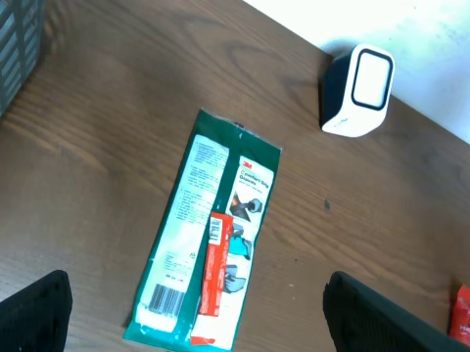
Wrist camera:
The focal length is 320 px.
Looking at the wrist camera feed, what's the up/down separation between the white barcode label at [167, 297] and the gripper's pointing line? Nudge it 21.5 centimeters down.
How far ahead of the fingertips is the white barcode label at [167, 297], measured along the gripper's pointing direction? 19.7 centimeters or so.
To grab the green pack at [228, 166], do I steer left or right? My answer: right.
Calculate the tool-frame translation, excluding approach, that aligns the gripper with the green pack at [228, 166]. It's 4.4 centimeters right and 10.6 centimeters down.
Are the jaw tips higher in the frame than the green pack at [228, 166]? No.
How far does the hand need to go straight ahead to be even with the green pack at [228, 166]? Something like 32.3 centimeters.
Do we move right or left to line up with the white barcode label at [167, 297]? Left for the white barcode label at [167, 297].
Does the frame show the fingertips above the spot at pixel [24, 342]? Yes.
